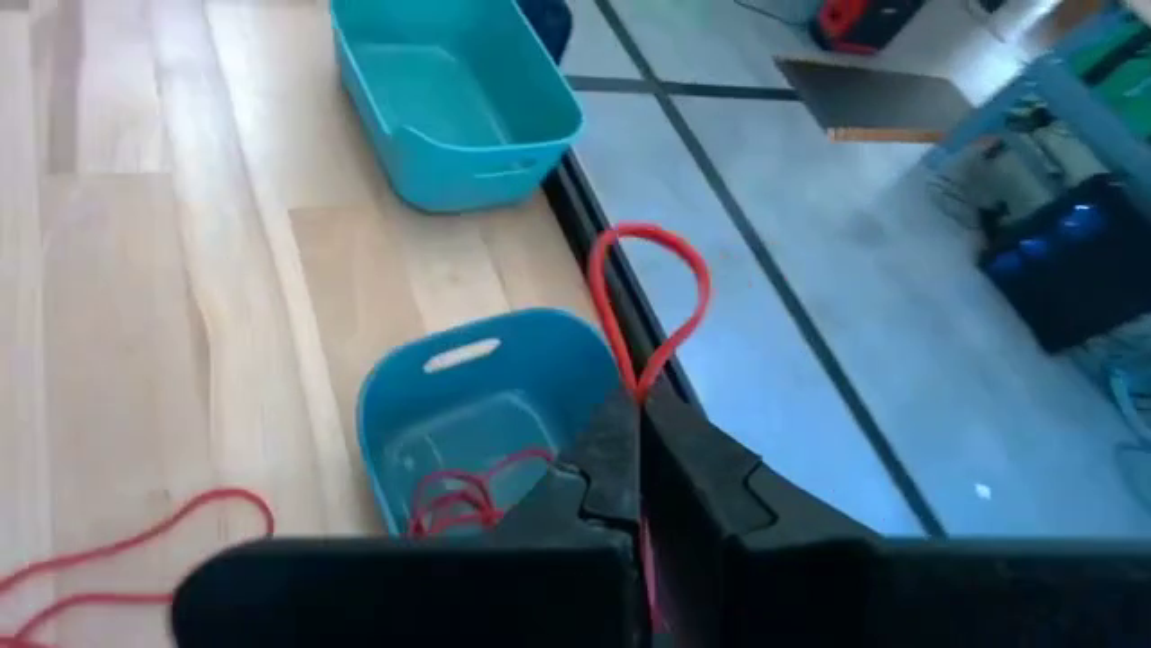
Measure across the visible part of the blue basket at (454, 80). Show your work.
Actual size ≈ 11.9 cm
Opposite edges: (356, 106), (578, 106)
Apparent size = 578 − 356 = 222 px
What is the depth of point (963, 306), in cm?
208.1
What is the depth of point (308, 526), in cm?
22.4
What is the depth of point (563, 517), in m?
0.061
